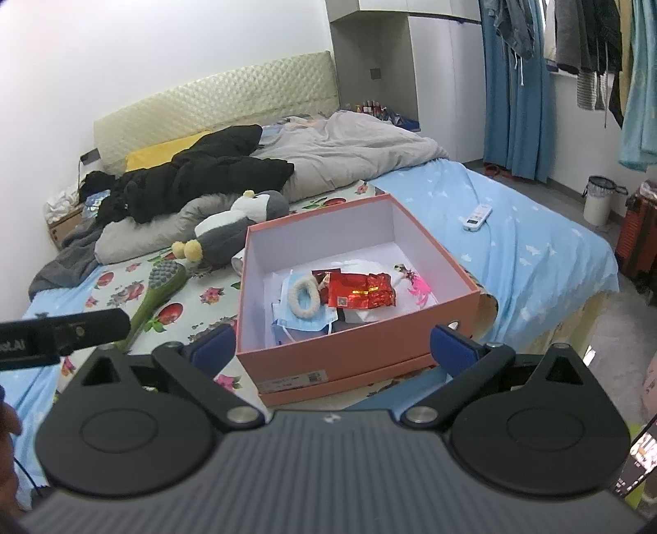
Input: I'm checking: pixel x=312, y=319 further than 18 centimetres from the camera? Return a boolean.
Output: True
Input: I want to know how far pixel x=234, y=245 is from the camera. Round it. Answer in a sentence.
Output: As far as I can tell, pixel x=234, y=245 is 67 centimetres from the camera.
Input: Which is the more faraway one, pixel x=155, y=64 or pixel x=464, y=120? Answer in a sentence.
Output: Between pixel x=155, y=64 and pixel x=464, y=120, the greater distance from the camera belongs to pixel x=464, y=120.
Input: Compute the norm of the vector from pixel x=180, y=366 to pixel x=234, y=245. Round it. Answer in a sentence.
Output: The straight-line distance between pixel x=180, y=366 and pixel x=234, y=245 is 63 centimetres.
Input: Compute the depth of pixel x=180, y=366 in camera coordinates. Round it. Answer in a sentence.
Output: The camera sees pixel x=180, y=366 at a depth of 7 centimetres.
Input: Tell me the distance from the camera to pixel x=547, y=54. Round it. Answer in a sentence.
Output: From where the picture was taken, pixel x=547, y=54 is about 106 centimetres away.
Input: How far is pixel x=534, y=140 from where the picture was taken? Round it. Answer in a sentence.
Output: Along the camera's viewing axis, pixel x=534, y=140 is 186 centimetres out.
